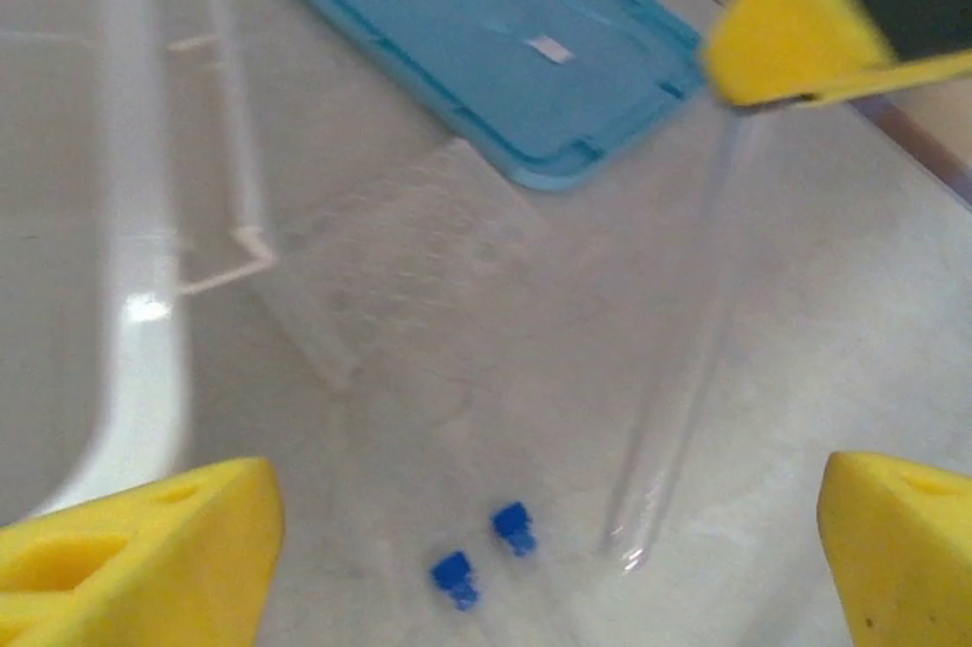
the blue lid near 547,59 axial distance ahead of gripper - 43.4 cm
